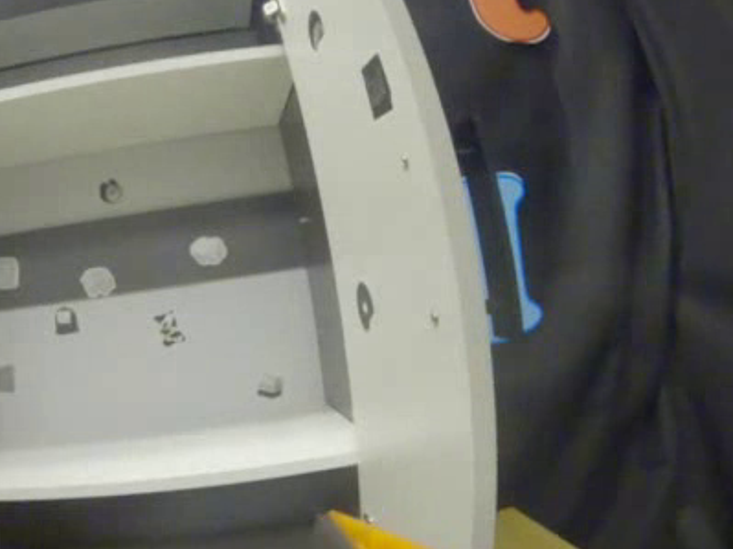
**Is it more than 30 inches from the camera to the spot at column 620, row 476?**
Yes

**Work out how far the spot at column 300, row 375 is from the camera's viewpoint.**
About 32.6 inches

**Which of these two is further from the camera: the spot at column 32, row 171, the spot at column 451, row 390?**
The spot at column 32, row 171

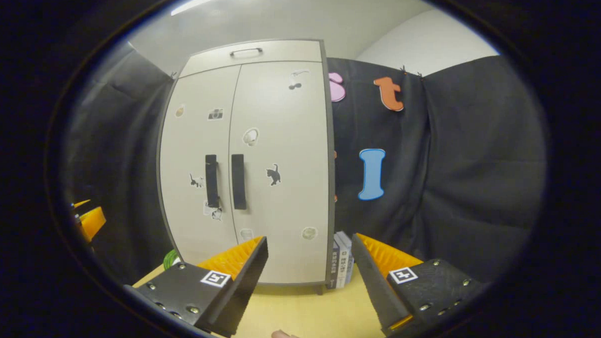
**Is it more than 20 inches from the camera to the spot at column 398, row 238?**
Yes

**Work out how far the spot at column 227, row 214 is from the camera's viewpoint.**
About 15.3 inches

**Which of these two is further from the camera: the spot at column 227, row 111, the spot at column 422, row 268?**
The spot at column 227, row 111

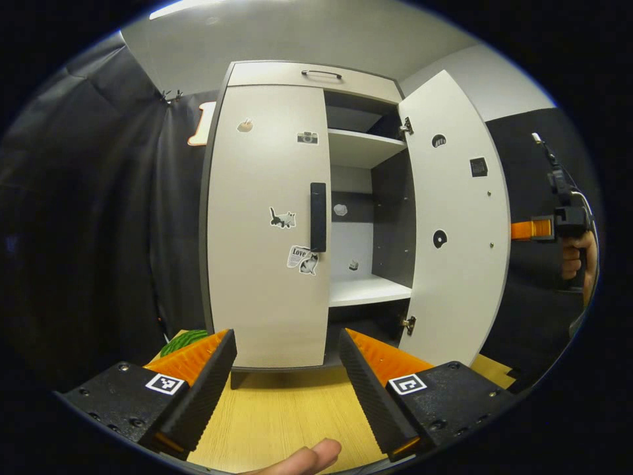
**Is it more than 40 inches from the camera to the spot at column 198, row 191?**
No

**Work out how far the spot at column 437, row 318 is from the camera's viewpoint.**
About 14.9 inches

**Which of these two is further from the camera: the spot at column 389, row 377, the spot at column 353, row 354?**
The spot at column 353, row 354

